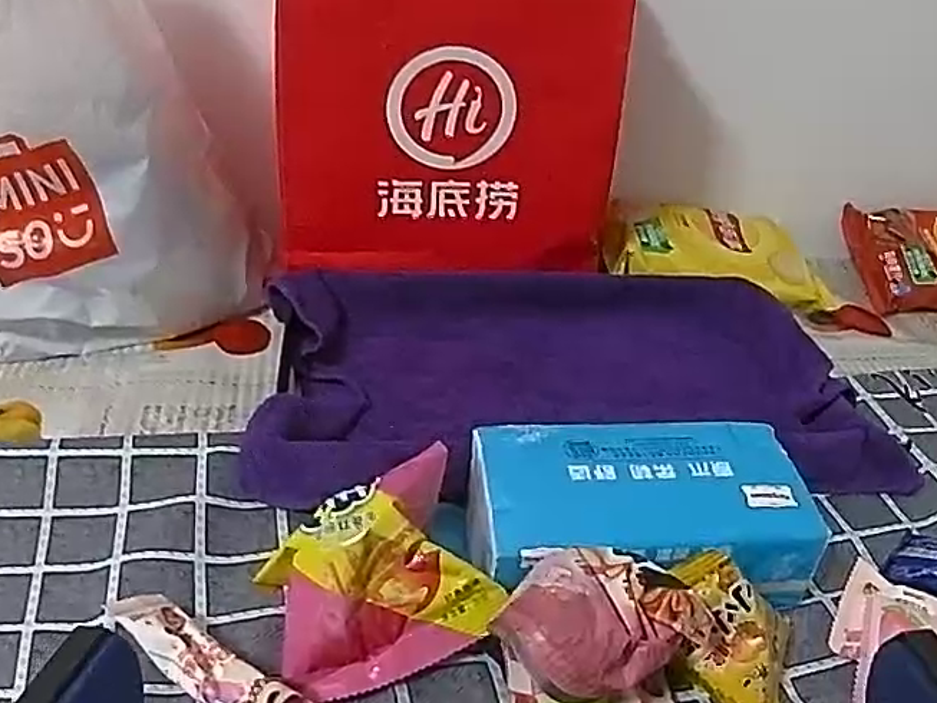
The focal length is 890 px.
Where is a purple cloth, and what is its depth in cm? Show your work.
Position in the image: (389, 363)
Edges: (286, 390), (834, 375)
Size in the image = √((834 - 286)² + (390 - 375)²) = 548 px
Physical size ≈ 33.7 cm
Distance = focal length · physical size / size in the image = 890 · 33.7 / 548 = 54.7 cm
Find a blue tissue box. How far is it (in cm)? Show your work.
Position in the image: (660, 492)
Edges: (469, 495), (823, 517)
Size in the image = √((823 - 469)² + (517 - 495)²) = 355 px
Physical size ≈ 16.2 cm
Distance = focal length · physical size / size in the image = 890 · 16.2 / 355 = 40.6 cm
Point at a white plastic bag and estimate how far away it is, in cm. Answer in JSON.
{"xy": [30, 155], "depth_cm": 46.3}
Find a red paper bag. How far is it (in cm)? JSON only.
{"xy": [445, 59], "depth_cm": 53.2}
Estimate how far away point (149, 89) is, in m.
0.481
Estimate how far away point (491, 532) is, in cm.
36.6
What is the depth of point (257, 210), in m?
0.656
